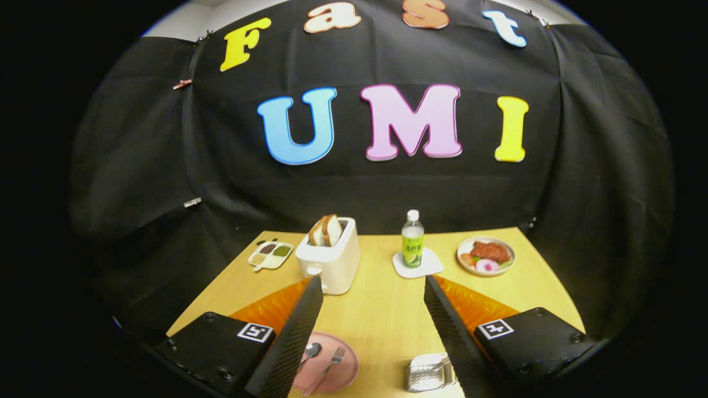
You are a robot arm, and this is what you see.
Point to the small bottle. (412,240)
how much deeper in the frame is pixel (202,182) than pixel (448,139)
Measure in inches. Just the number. 8.9
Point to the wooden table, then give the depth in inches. (382,318), 16.3 inches
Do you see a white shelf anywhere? No
